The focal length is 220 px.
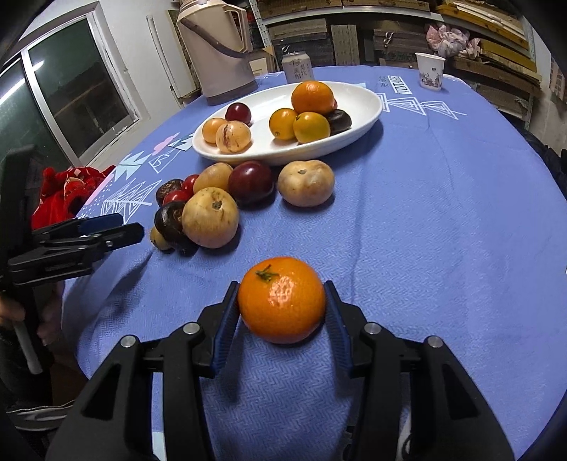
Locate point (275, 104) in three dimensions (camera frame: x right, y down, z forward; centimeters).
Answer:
(-0.9, -22.9, 33.7)

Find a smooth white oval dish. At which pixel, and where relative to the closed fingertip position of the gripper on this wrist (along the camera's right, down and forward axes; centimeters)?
(369, 106), offset (11.5, -20.2, 10.4)

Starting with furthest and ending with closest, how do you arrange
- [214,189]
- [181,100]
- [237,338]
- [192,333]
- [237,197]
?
[181,100] > [237,197] > [214,189] > [237,338] > [192,333]

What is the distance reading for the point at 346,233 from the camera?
0.15 metres

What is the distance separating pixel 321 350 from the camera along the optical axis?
4.06 inches

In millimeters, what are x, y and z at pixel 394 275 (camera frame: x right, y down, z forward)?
(71, 26, 119)

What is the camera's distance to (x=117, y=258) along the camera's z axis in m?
0.20

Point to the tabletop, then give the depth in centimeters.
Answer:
[443, 231], 12.7 centimeters

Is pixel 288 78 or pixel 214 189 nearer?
pixel 214 189

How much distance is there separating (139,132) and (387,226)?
62.44 inches

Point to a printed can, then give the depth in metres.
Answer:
(298, 66), 0.372 metres

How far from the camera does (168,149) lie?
376 mm

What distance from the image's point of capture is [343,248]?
143 mm

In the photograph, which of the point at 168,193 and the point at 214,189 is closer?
the point at 214,189

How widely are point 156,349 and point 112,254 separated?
0.698 ft

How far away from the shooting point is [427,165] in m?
0.17

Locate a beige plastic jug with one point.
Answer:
(216, 46)

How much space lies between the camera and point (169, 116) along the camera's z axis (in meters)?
1.30

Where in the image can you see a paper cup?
(430, 71)

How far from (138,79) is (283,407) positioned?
1726 millimetres

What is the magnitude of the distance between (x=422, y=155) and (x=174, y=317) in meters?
0.28

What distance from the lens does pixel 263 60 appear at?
3.615ft
